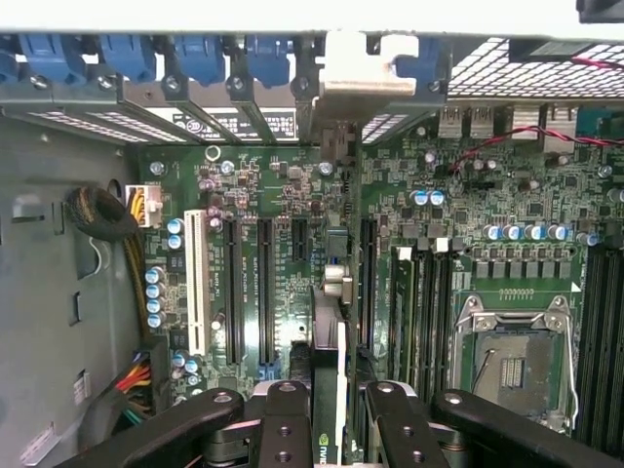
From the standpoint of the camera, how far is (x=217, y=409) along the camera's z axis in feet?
0.306

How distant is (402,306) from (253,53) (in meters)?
0.178

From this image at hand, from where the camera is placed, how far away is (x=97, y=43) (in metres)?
0.112

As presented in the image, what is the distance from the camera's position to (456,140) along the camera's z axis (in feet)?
0.736

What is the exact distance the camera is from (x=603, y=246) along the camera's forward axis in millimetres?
232

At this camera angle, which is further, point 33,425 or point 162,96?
point 33,425

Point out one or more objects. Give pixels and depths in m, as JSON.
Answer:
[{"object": "motherboard", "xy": [468, 195], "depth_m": 0.232}, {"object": "gpu", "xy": [330, 390], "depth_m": 0.127}]

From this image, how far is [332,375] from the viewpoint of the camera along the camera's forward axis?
0.419ft

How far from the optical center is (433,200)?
0.222 m

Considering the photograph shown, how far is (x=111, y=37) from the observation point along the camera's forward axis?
103 millimetres

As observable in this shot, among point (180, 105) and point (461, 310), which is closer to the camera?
point (180, 105)

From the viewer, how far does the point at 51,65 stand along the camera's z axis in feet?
0.348

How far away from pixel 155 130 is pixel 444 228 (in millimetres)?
169

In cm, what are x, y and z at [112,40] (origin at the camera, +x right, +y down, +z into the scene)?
(-5.4, -5.4, 10.3)

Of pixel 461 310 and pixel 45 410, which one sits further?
pixel 461 310

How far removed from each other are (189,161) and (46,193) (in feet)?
0.276

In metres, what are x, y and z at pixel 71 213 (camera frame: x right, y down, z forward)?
(-0.105, -0.011, 0.167)

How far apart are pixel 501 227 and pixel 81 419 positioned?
0.820 feet
